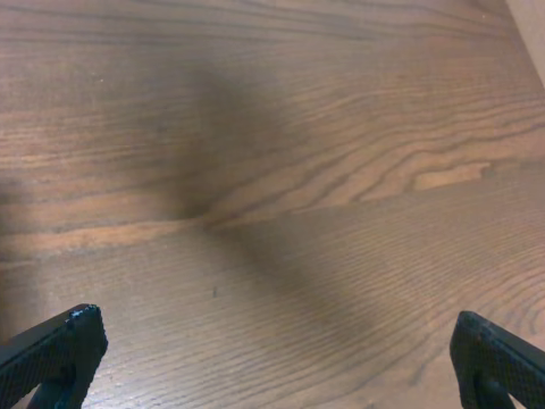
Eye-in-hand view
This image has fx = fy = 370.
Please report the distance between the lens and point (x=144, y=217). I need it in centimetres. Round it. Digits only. 31
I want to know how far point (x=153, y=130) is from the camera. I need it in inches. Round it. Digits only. 13
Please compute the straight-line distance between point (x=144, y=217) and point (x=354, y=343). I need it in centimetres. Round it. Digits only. 22
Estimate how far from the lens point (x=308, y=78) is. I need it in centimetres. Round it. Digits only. 40
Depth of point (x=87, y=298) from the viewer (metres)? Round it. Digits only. 0.28
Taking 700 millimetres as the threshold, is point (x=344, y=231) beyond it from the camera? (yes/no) No
